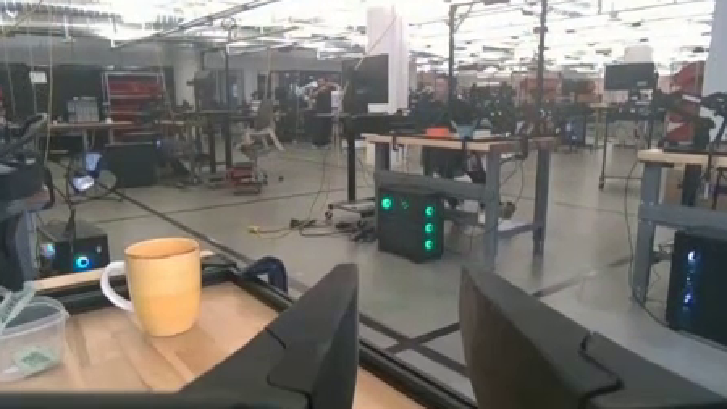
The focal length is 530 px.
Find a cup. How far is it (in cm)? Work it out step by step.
Location: (160, 264)
Edges: (151, 241), (151, 333)
Span in pixels = 333 − 241 = 92 px
True span ≈ 11.0 cm
Distance = focal length × true span ÷ span in pixels = 530 × 11.0 ÷ 92 = 63.4 cm
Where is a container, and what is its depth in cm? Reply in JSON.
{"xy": [18, 353], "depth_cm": 52.4}
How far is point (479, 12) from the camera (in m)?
4.676
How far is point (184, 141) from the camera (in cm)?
537.4
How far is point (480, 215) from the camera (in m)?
3.866
